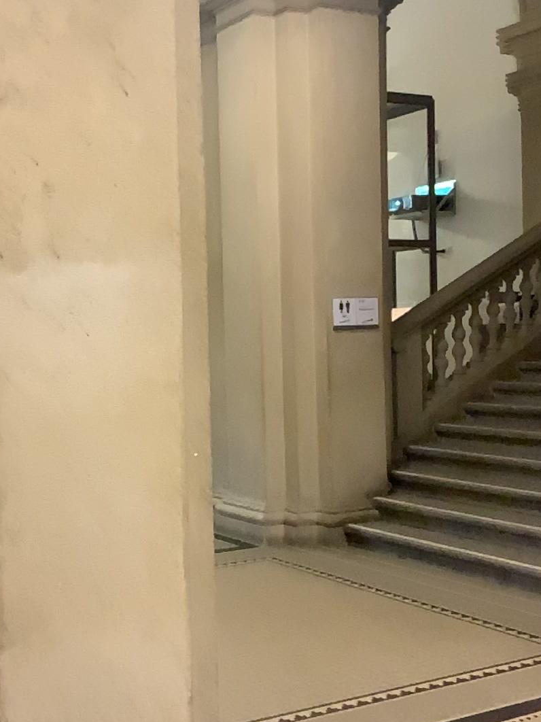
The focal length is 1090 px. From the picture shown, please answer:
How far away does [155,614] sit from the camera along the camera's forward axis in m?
2.81

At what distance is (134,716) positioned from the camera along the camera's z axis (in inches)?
109

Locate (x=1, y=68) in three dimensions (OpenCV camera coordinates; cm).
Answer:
(-64, -70, 255)

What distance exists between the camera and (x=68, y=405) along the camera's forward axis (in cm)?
266

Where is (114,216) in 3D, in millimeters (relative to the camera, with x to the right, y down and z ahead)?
(-393, -363, 2711)

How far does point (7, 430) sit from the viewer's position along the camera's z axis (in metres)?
2.59

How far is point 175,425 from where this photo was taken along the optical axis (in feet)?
9.55

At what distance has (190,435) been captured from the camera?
301cm

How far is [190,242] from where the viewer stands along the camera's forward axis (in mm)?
2951

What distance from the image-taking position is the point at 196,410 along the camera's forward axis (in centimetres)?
303

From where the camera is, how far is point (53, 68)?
2.62m
